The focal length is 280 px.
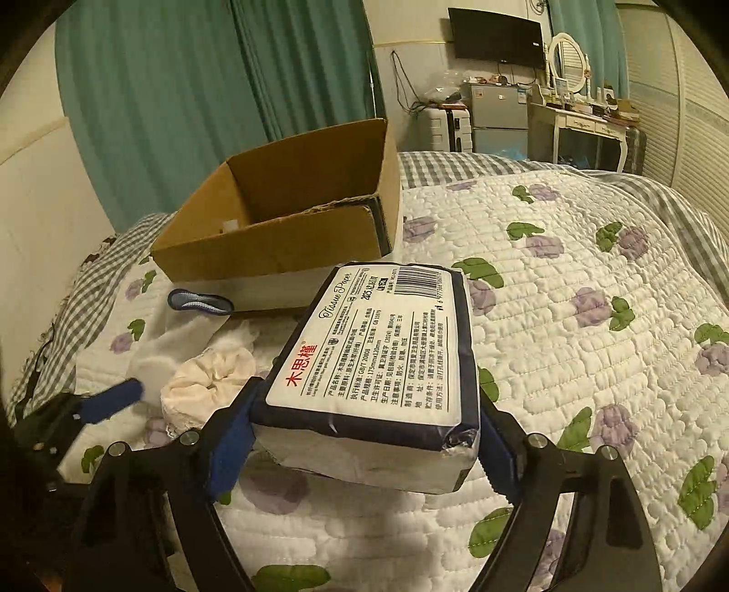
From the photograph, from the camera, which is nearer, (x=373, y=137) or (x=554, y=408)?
(x=554, y=408)

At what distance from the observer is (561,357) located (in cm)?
16.8

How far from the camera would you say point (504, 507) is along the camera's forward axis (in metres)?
0.12

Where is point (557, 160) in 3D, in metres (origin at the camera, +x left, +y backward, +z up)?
(-1.365, -1.438, 1.022)

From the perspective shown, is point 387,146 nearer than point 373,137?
Yes

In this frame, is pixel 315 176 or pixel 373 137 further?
pixel 315 176

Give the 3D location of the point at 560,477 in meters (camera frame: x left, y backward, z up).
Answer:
(-0.052, -0.050, -0.046)

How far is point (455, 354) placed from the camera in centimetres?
10.0

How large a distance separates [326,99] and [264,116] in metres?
0.48

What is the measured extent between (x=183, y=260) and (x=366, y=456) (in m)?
0.21

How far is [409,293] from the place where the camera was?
0.13 meters

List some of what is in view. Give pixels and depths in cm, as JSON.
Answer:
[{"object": "tissue pack", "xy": [382, 345], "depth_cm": 10.4}]

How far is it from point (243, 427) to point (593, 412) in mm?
207

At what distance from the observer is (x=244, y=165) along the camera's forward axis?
312mm

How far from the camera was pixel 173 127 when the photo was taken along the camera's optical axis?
868 millimetres

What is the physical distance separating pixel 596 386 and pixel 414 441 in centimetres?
16.7

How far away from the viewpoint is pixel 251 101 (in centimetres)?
151.9

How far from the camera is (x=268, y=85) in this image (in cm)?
152.8
